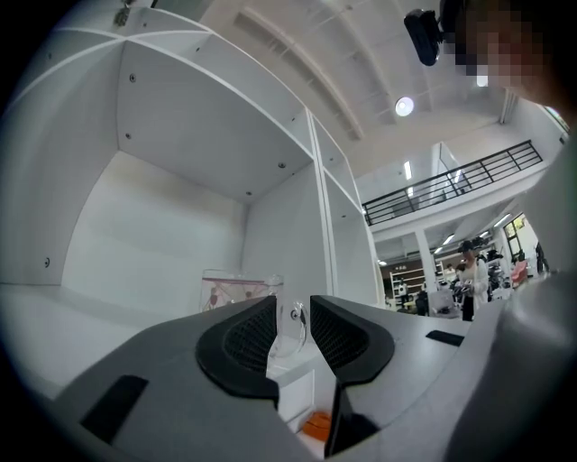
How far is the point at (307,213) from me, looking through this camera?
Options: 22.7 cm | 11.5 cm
22.7 cm

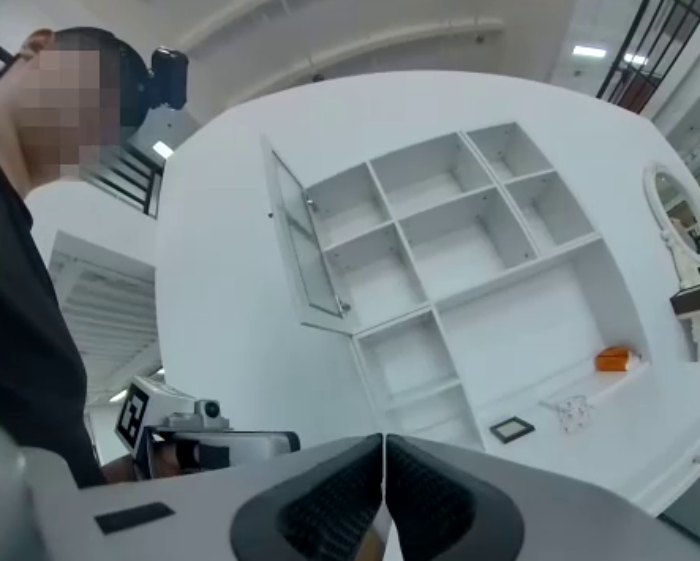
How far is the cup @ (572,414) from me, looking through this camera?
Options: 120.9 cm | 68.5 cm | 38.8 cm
38.8 cm

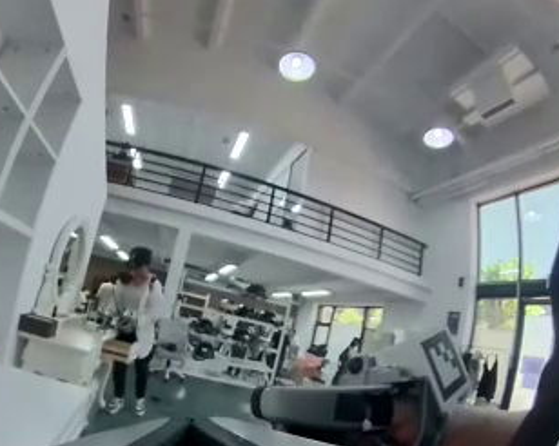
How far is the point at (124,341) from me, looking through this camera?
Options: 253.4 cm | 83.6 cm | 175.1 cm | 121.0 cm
175.1 cm

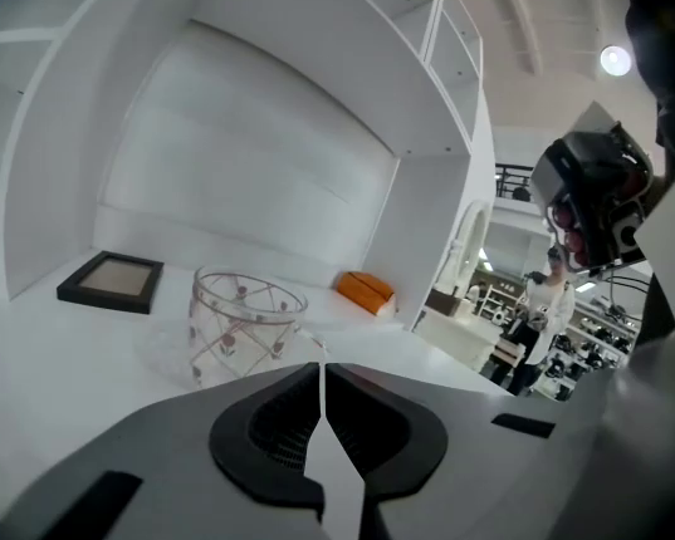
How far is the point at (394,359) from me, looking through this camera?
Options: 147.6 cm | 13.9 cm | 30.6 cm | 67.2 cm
30.6 cm

